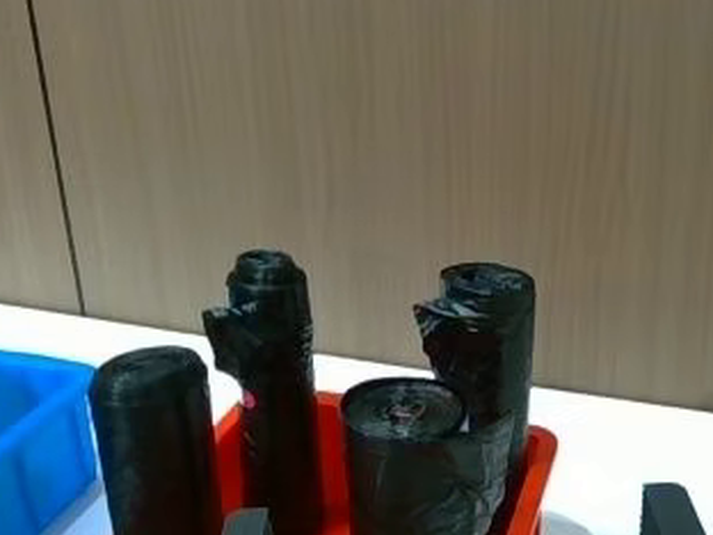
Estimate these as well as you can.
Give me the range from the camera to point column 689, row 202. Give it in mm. It's roughly 553 mm from the lens.
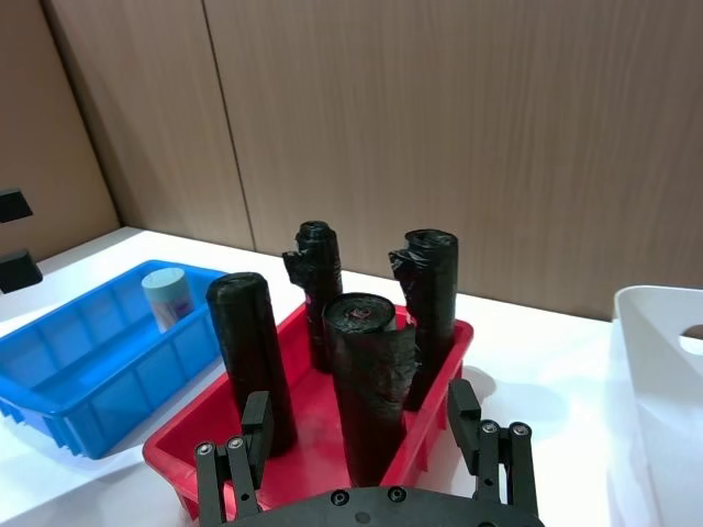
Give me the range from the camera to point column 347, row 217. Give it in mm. It's roughly 630 mm from the lens.
